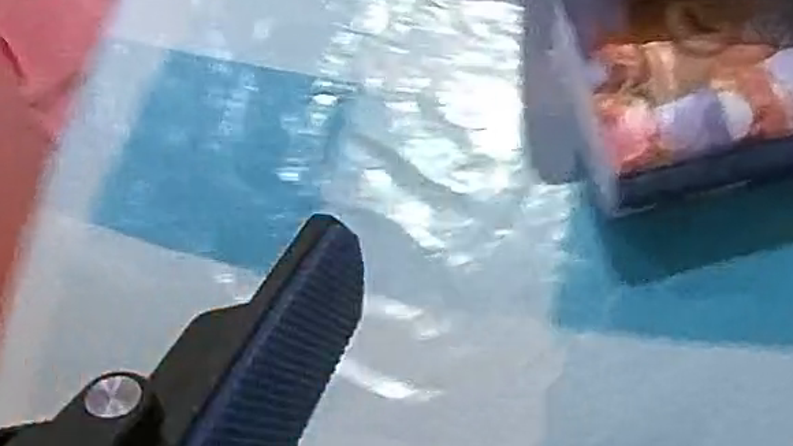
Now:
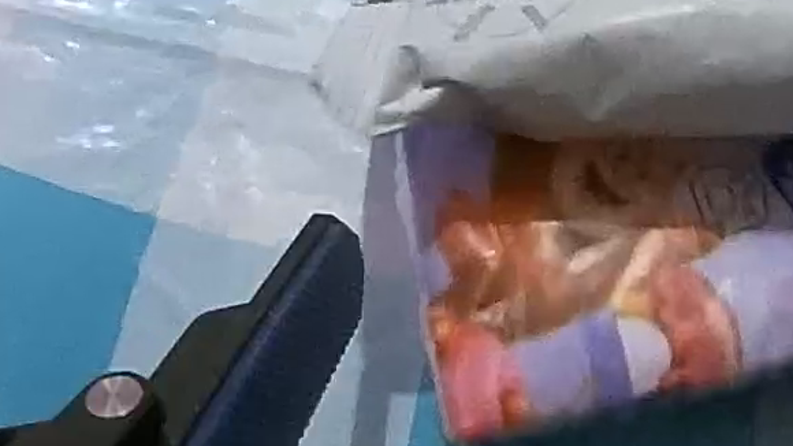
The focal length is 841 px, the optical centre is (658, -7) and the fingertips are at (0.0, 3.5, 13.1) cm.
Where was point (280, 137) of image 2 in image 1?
[445, 26]
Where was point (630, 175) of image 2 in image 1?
[714, 16]
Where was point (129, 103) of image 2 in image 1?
[319, 10]
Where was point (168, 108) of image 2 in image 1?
[353, 12]
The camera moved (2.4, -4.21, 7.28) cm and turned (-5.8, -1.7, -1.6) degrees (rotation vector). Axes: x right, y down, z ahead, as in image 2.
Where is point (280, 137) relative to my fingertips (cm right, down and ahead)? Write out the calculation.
In image 1: (445, 26)
Lens distortion: significant, but it mostly cancels in the depth
Corrected for the turn = (445, 26) rotated by (5.8, 1.7, 1.6) degrees = (471, -65)
Shift in y = -65 - 137 = -202 px
Pixels from centre = -65 - (-7) = -58 px
Depth = (focal length × move down - pixels from centre × move ahead) / shift = (841 × (-4.21) - (-58) × 7.28) / (-202) = (-3540.61 - (-422.24)) / (-202) = -3118.37 / (-202) = 15.4 cm
Right of the camera ≈ -7.5 cm
Down from the camera ≈ 2.9 cm
Offset = (right, down, depth) - fingertips = (-7.5, 2.9, 15.4) - (0.0, 3.5, 13.1) = (-7.5, -0.6, 2.3) cm
Between the fingers? no
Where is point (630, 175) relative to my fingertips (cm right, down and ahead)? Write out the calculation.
In image 1: (714, 16)
Lens distortion: small
Corrected for the turn = (714, 16) rotated by (5.8, 1.7, 1.6) degrees = (740, -67)
Shift in y = -67 - 175 = -242 px
Pixels from centre = -67 - (-7) = -60 px
Depth = (focal length × move down - pixels from centre × move ahead) / shift = (841 × (-4.21) - (-60) × 7.28) / (-242) = (-3540.61 - (-436.8)) / (-242) = -3103.81 / (-242) = 12.8 cm
Right of the camera = (x - centre x) × depth / focal length = (630 - 658) × 12.8 / 841 = -0.4 cm
Down from the camera = (y - centre y) × depth / focal length = (175 - (-7)) × 12.8 / 841 = 2.8 cm
Offset = (right, down, depth) - fingertips = (-0.4, 2.8, 12.8) - (0.0, 3.5, 13.1) = (-0.4, -0.7, -0.3) cm
Between the fingers? yes
